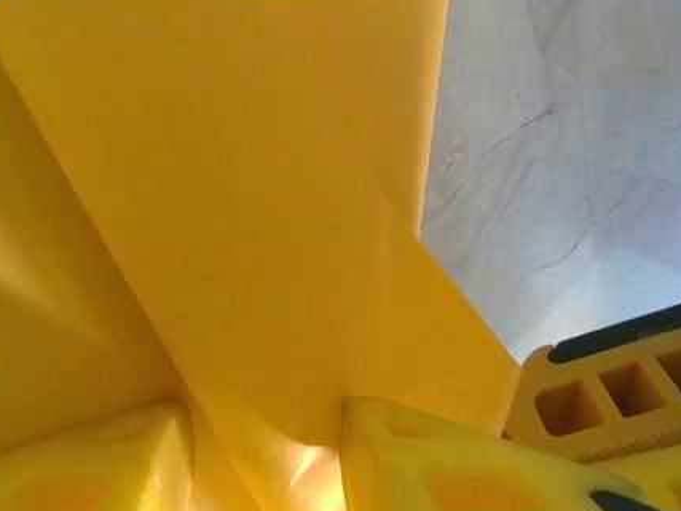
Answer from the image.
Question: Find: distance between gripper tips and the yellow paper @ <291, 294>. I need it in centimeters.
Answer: 2.6 centimeters

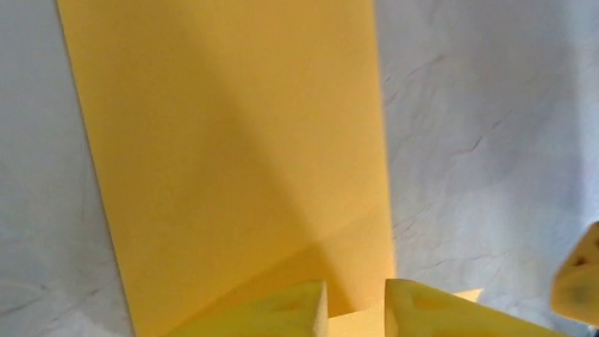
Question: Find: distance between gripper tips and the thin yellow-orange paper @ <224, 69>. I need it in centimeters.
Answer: 6.7 centimeters

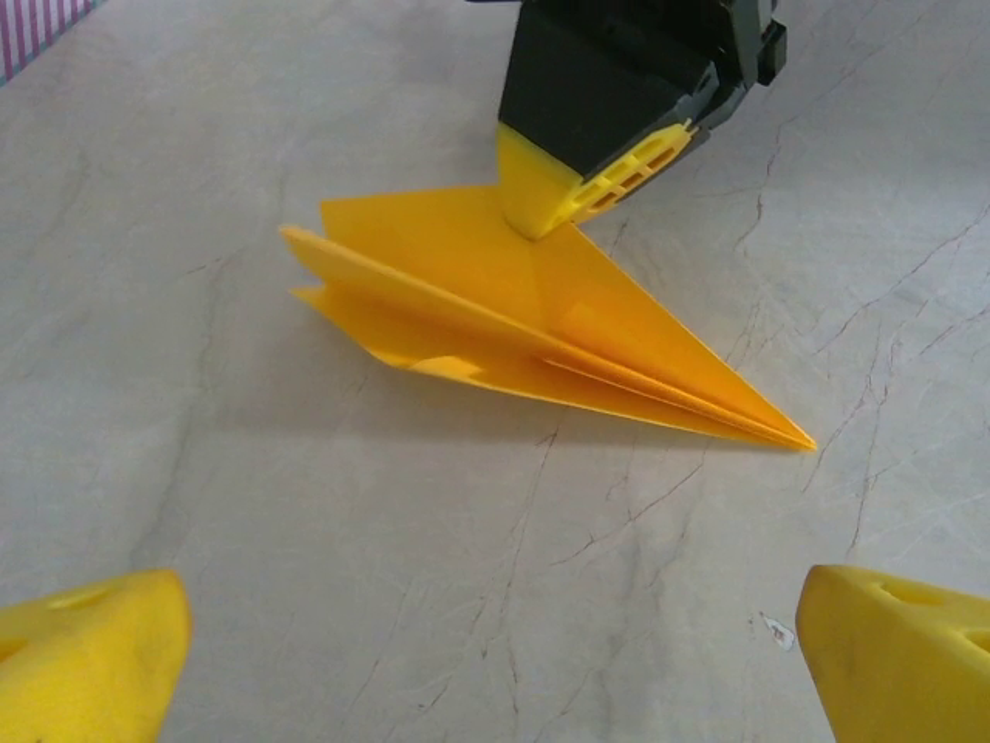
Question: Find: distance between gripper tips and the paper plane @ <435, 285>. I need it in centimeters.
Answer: 15.8 centimeters

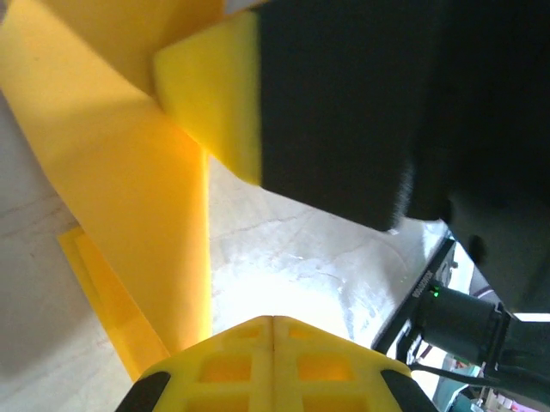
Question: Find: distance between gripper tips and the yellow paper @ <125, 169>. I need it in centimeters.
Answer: 5.9 centimeters

